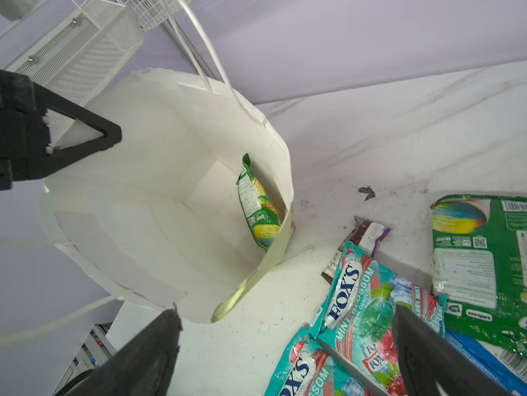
(1) To carry the teal packet at column 307, row 373 over to the green packet at column 509, row 283, should the arm head toward the left side of the frame?
Solution: no
(2) Someone behind the camera is looking at the teal packet at column 307, row 373. Which way should they turn their head to see the blue packet at column 504, row 365, right or left?
Solution: right
(3) If a wipe transition reveals the image starting from the right edge, is the gripper revealed after or before the blue packet at column 504, row 365?
Solution: after
(4) Going from the bottom of the image toward the top, which do you get to later: the green packet at column 509, row 283 or the teal packet at column 307, row 373?
Solution: the green packet
